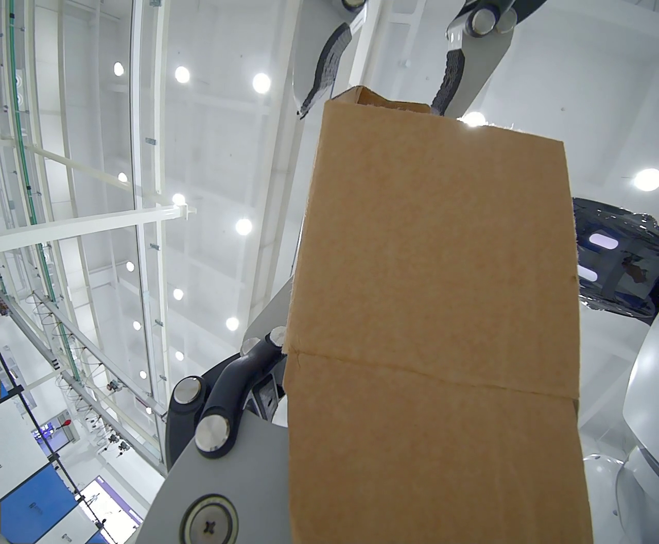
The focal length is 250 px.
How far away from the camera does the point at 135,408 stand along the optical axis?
6094 millimetres

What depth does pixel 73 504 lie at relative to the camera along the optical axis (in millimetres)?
3053

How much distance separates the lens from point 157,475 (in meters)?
5.480

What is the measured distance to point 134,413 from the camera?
6.038m

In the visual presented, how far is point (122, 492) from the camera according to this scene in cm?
493.3
